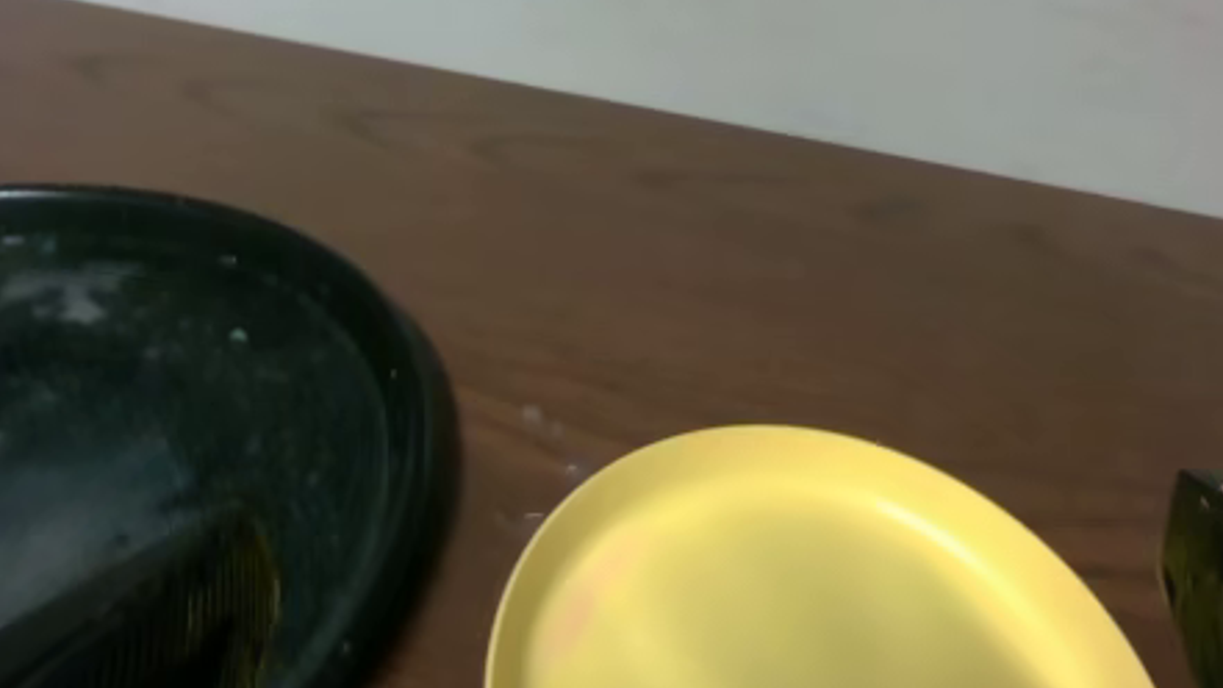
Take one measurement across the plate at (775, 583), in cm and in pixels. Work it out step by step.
Real size ≈ 17.3 cm
Edges: (511, 581), (1080, 581)
Size in the image = 1080 - 511 = 569 px
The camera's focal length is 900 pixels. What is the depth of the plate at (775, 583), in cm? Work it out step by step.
Distance = focal length × real size / size in the image = 900 × 17.3 / 569 = 27.4 cm
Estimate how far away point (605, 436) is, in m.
0.346
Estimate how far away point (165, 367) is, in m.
0.344
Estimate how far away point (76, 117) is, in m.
0.523
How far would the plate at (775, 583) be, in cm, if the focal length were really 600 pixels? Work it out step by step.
Distance = focal length × real size / size in the image = 600 × 17.3 / 569 = 18.2 cm
